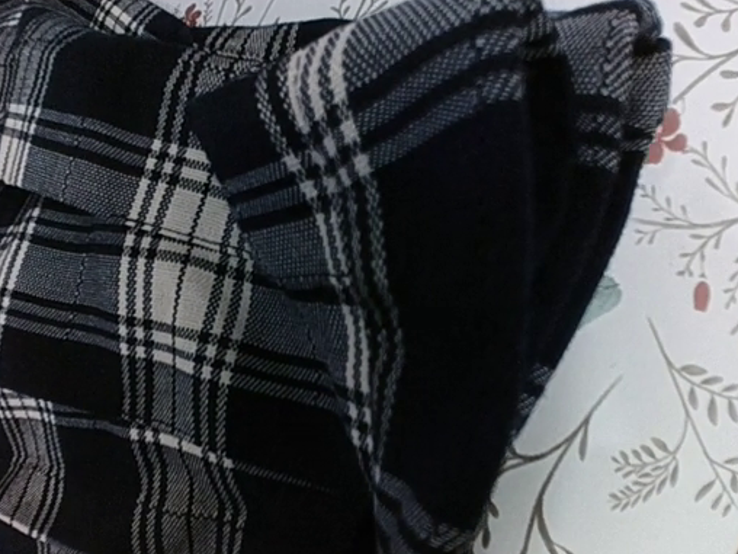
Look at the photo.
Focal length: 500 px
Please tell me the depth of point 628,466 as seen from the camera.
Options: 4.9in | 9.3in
4.9in
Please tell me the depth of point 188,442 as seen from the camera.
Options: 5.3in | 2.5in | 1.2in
5.3in
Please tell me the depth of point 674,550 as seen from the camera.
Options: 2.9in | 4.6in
4.6in
